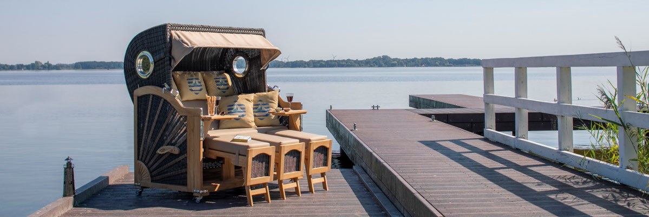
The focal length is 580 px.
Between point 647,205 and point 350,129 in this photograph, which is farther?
point 350,129

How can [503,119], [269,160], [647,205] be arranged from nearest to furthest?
[647,205] → [269,160] → [503,119]

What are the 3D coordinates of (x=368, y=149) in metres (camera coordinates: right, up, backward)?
(0.48, -0.44, -6.23)

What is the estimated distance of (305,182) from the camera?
582 centimetres

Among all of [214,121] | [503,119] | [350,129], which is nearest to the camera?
[214,121]

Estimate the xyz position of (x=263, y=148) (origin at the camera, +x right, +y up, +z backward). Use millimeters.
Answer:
(-504, -328, -4758)

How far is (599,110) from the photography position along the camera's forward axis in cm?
484

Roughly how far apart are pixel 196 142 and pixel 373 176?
1800 millimetres

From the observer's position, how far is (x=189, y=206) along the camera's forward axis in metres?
4.87

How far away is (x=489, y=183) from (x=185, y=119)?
2.61m

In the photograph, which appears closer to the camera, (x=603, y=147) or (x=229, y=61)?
(x=603, y=147)

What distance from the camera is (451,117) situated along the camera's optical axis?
10.8 metres

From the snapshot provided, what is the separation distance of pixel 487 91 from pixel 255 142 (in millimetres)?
3791

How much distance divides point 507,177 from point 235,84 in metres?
3.16

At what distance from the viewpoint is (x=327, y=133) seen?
15016 millimetres

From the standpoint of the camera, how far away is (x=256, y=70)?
257 inches

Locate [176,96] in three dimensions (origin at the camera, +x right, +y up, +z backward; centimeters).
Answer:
(-131, 10, -511)

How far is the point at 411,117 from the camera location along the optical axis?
10523 mm

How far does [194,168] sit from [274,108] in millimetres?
1273

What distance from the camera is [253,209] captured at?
4758 millimetres

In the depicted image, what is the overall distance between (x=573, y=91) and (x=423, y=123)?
21305 millimetres

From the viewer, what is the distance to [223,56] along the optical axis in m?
6.56
